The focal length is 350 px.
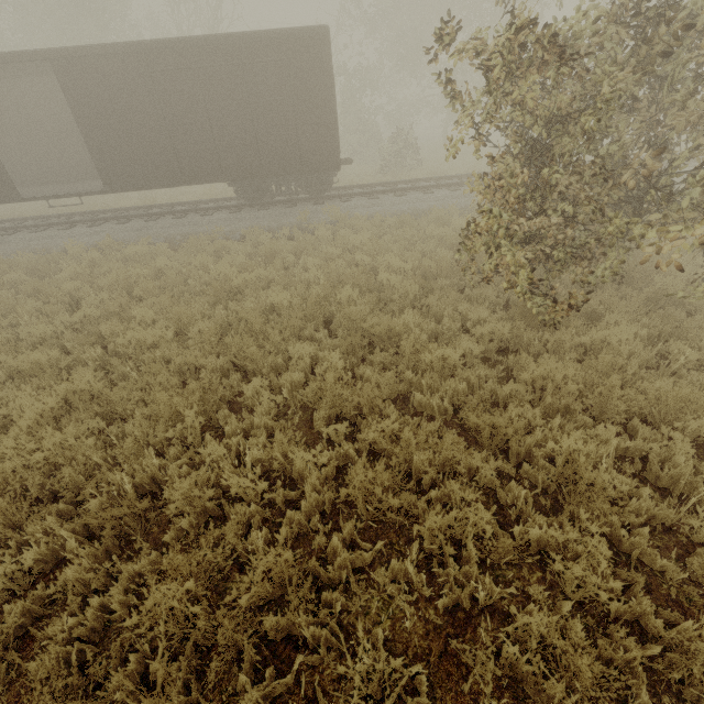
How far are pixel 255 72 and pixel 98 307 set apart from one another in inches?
322

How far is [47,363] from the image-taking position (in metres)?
5.79

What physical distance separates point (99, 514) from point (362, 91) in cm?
2895

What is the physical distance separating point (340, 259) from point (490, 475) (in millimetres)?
6889

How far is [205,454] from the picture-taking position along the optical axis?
13.9 ft

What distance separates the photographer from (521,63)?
432 centimetres

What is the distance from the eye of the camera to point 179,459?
4.43 meters

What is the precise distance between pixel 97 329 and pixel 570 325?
29.0 feet

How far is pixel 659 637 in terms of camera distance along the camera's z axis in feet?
9.08

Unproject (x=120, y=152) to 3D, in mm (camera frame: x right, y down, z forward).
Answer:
(-7385, -6368, 11227)

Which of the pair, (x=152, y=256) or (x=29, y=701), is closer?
(x=29, y=701)

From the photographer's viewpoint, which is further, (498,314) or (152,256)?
(152,256)

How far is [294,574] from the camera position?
3055mm

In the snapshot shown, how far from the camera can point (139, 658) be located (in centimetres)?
278

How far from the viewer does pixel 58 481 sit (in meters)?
4.40

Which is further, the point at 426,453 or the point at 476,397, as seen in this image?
the point at 476,397

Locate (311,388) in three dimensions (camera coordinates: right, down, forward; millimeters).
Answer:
(-578, 531, 5070)

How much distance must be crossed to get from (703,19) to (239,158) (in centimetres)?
1128

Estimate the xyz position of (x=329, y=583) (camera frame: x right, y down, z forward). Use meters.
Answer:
(-0.21, 2.13, 3.24)

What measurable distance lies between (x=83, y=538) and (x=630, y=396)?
6337 mm

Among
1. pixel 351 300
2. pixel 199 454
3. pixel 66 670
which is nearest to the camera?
pixel 66 670

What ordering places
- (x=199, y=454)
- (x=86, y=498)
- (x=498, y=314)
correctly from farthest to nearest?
(x=498, y=314) > (x=199, y=454) > (x=86, y=498)

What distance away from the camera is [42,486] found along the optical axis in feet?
13.6
